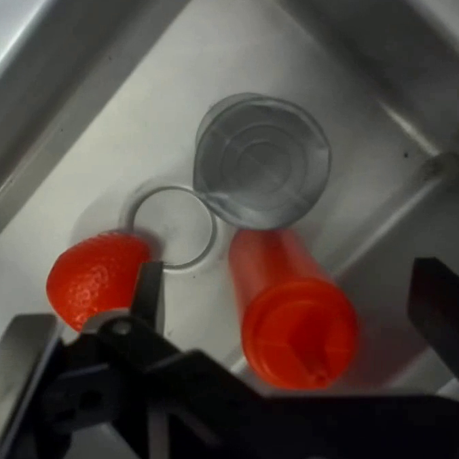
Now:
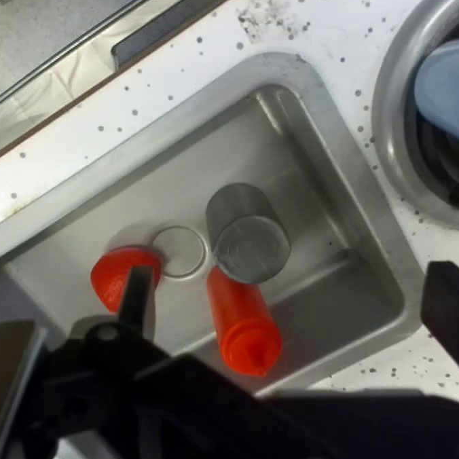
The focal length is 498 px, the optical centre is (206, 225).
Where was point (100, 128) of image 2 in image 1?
out of view
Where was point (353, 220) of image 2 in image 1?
[433, 71]
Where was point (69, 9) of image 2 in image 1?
hidden
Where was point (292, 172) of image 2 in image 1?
[313, 52]
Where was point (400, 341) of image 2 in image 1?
out of view
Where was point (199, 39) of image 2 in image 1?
out of view
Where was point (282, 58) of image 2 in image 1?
out of view
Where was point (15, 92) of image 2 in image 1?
out of view
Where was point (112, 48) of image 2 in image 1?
out of view
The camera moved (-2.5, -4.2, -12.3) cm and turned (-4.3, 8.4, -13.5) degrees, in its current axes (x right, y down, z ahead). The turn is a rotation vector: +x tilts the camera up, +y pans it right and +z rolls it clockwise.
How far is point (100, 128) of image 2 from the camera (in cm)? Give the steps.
In image 1: out of view, so can't triangulate
Depth ≈ 24.4 cm
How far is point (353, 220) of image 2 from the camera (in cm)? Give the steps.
In image 1: (433, 71)
Lens distortion: small
With the camera's turn undone = (433, 71) rotated by (4.3, -8.4, 13.5) degrees = (386, 87)
Disparity in y = 87 - 220 = -133 px
Pixels from centre = 87 - 225 = -138 px
Depth = (focal length × move down - pixels from centre × move ahead) / disparity = (498 × (-4.2) - (-138) × (-12.3)) / (-133) = (-2091.6 - 1697.4) / (-133) = -3789 / (-133) = 28.5 cm
